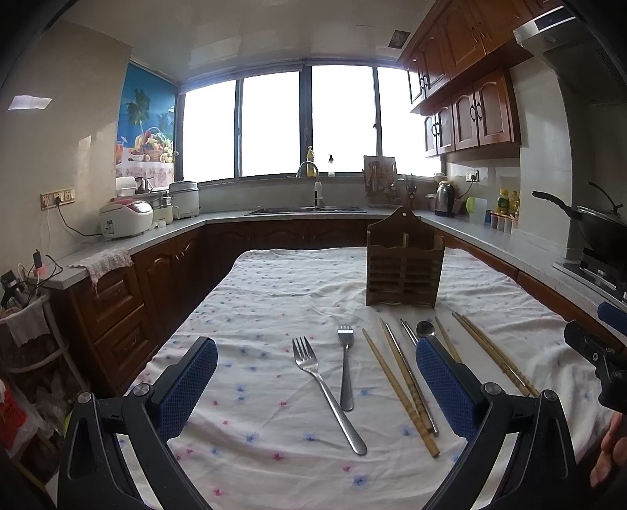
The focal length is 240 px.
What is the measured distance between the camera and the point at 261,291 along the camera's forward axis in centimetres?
52.3

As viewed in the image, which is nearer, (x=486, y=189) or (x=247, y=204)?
(x=486, y=189)

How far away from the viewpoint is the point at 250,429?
0.20 m

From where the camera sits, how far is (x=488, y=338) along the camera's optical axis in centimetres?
31.3

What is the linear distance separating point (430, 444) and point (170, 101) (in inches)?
112.37

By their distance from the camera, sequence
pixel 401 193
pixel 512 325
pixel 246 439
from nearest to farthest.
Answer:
pixel 246 439, pixel 512 325, pixel 401 193

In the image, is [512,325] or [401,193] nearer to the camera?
[512,325]

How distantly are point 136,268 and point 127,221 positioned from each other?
377 mm

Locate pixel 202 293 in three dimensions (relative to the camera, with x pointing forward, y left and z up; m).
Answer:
(1.480, 0.773, -0.167)

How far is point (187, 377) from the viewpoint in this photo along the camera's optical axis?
0.07 meters

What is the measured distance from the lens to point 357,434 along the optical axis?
0.20 meters

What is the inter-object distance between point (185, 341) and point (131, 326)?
765 mm

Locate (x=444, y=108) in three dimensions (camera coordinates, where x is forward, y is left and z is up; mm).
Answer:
(1288, -929, 1171)

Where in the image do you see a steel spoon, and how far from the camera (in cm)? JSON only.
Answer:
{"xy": [424, 328], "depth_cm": 34.9}

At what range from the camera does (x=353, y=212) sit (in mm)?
1519

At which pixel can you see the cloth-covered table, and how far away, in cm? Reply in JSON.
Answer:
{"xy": [274, 298], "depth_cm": 49.0}

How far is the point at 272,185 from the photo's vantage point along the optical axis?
78.68 inches

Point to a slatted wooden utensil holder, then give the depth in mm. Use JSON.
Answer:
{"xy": [404, 267], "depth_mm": 425}

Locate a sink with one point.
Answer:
(310,210)

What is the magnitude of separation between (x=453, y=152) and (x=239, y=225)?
1548mm

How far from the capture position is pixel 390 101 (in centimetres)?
181.3
